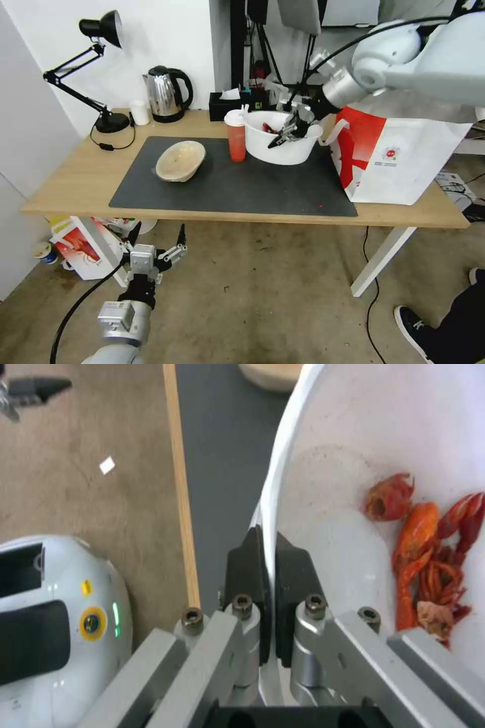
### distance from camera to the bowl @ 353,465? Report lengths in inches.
7.8

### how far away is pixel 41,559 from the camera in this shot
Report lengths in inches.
33.1

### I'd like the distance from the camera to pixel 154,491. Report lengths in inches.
46.0

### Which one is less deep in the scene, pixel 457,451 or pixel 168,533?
pixel 457,451

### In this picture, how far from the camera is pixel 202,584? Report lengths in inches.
14.8

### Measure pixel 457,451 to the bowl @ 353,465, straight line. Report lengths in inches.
3.2

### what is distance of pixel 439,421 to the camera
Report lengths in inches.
7.3

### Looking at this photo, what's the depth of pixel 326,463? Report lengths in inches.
7.4

